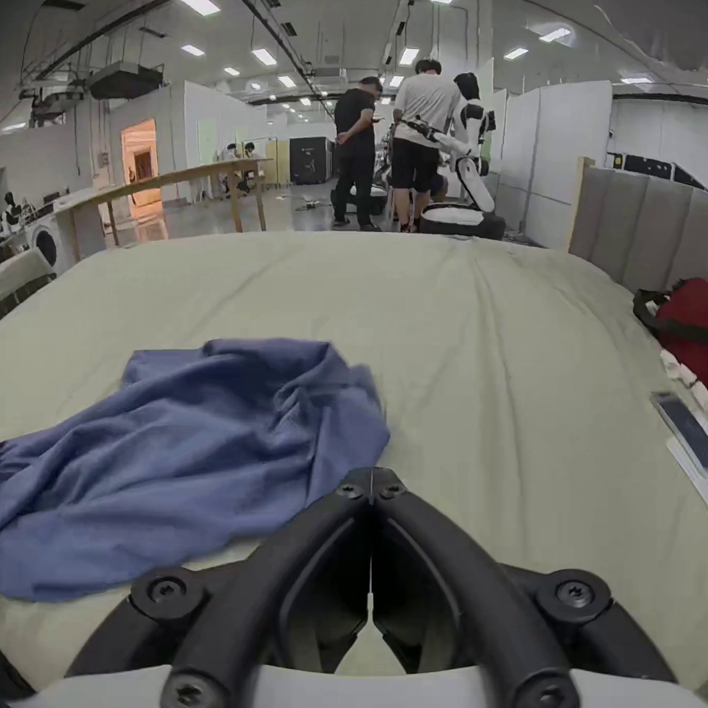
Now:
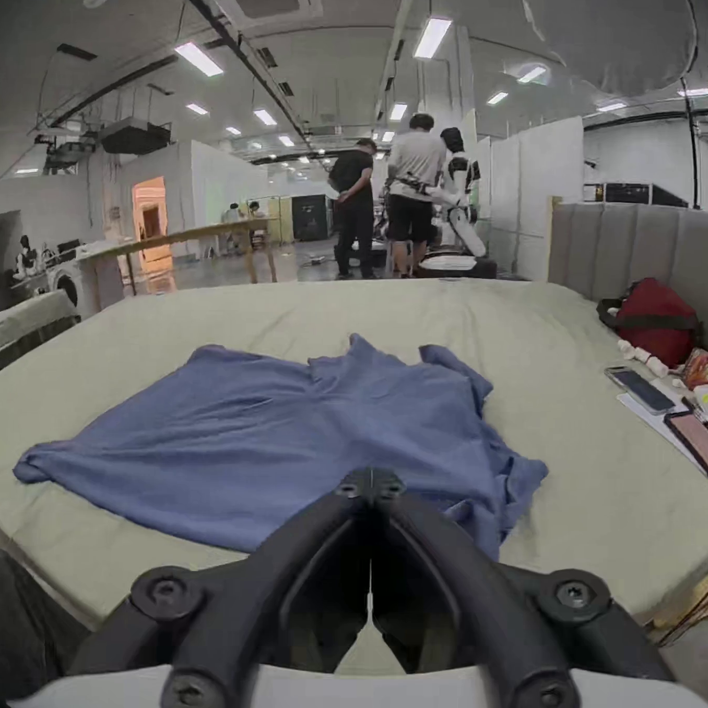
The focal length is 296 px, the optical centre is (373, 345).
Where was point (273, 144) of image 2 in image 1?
[273, 84]
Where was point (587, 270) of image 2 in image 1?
[620, 249]
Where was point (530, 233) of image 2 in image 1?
[543, 193]
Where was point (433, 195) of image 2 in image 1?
[442, 141]
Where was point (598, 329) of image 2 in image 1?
[635, 328]
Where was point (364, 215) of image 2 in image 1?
[364, 159]
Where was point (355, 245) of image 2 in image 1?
[353, 190]
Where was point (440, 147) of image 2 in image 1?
[452, 92]
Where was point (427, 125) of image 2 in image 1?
[437, 69]
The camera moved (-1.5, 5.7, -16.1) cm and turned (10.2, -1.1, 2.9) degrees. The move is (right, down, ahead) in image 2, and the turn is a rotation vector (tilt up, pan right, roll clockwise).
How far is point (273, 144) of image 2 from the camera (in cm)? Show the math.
In image 1: (273, 84)
Lens distortion: too large to triangulate
Estimated depth ≈ 659.2 cm
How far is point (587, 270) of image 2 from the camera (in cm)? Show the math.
In image 1: (620, 249)
Lens distortion: too large to triangulate
Estimated depth ≈ 82.8 cm
